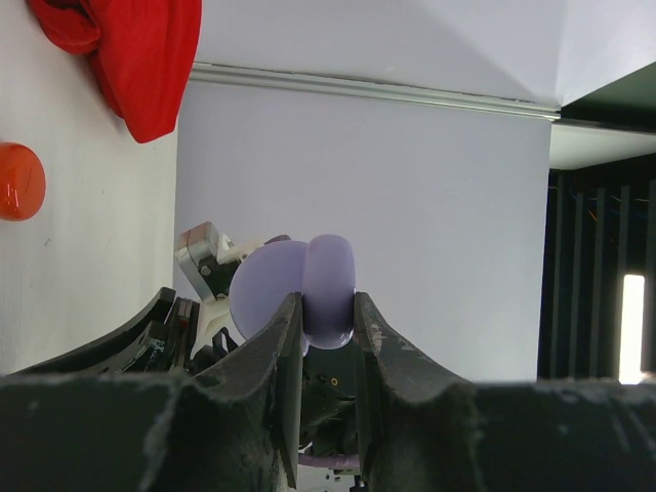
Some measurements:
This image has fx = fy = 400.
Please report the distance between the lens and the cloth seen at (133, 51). ~0.342 meters
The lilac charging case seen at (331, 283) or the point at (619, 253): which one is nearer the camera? the lilac charging case seen at (331, 283)
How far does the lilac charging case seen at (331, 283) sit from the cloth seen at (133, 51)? ~0.323 meters
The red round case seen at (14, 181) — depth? ~0.237 meters
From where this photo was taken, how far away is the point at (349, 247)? ~0.153 meters
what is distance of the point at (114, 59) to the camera ~0.327 meters
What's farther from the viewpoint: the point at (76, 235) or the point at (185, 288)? the point at (185, 288)
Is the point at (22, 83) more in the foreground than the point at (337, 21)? yes
